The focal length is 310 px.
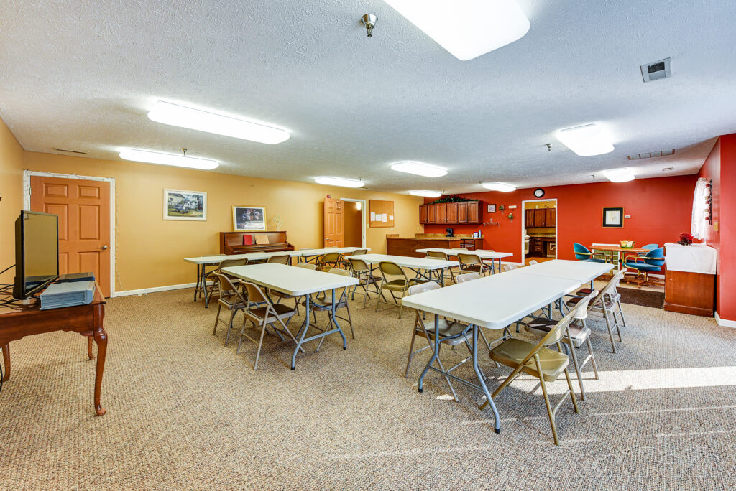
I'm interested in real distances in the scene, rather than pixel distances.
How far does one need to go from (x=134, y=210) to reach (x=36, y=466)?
5067 millimetres

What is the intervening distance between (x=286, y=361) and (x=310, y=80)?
2467 millimetres

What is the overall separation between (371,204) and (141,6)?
8.53 meters

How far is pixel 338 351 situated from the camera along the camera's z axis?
3.12m

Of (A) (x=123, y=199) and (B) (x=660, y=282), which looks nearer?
(A) (x=123, y=199)

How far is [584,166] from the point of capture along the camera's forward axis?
6.07 m

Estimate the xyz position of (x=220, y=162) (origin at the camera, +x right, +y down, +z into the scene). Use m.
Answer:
(-2.64, -1.48, 5.54)

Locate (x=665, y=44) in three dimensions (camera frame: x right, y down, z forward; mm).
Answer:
(1906, -1289, 1985)

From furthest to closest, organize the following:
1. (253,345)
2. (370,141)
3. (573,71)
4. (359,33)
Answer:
(370,141), (253,345), (573,71), (359,33)

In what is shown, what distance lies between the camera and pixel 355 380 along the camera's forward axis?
8.32 feet

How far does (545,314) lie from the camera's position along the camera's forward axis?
4441mm

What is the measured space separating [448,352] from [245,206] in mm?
5786

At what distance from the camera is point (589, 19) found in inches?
69.0

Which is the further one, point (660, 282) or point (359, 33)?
point (660, 282)

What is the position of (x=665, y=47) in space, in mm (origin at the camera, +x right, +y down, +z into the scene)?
(1939, -1292, 2020)

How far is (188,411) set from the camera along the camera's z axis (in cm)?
213

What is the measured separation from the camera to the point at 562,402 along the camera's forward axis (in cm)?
204

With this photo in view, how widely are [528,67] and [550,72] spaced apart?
22cm

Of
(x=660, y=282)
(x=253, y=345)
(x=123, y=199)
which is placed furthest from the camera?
(x=660, y=282)

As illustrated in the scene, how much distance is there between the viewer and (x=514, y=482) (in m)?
1.54

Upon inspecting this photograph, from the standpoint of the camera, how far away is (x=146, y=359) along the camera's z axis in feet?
9.70

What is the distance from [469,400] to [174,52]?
3.17m

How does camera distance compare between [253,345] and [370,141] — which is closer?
[253,345]
